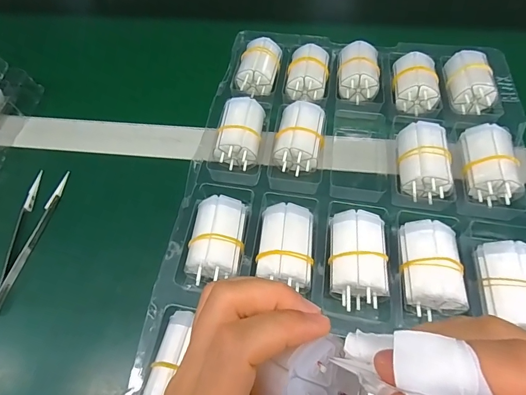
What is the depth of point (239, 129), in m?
0.32
